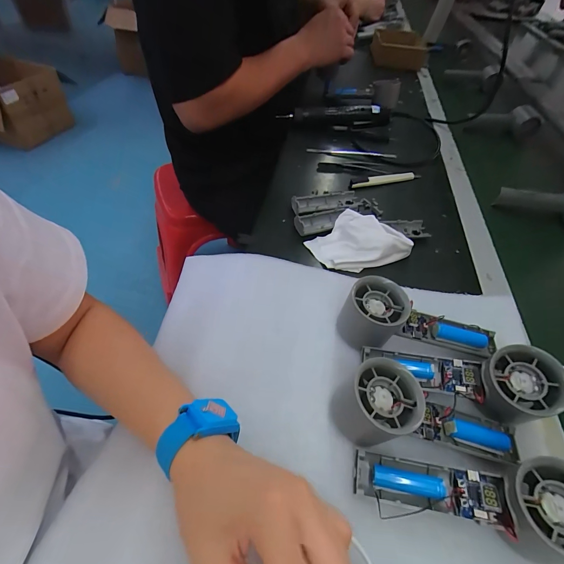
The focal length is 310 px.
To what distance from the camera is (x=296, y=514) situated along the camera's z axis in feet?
0.545

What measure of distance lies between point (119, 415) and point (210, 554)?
139 mm

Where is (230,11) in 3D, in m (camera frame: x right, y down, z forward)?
(-0.074, -0.391, 0.455)

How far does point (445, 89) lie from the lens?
93.1 centimetres

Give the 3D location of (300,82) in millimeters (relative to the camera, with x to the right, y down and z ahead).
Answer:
(44, -474, 750)

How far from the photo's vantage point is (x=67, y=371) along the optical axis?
0.303 m

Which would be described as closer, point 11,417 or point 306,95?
point 11,417

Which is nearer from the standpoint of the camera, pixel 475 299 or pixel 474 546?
pixel 474 546

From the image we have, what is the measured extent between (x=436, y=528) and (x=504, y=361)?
14.3cm

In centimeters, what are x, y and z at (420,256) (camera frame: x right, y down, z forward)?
(19.0, -3.5, 43.2)

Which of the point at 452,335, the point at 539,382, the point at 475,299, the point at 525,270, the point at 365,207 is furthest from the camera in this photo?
the point at 525,270

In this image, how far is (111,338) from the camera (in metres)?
0.299

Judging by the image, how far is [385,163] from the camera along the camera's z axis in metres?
0.577

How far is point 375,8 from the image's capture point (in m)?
1.281

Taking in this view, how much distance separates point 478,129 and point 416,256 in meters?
0.515

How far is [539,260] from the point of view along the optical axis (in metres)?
0.587

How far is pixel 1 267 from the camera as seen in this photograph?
205 millimetres

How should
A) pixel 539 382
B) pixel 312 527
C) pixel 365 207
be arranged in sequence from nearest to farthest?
pixel 312 527, pixel 539 382, pixel 365 207

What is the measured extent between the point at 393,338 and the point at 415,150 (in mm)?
447

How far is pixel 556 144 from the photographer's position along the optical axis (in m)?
0.721

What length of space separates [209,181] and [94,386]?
23.88 inches

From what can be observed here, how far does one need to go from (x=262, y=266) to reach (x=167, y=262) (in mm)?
653

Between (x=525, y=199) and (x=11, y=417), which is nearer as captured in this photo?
(x=11, y=417)
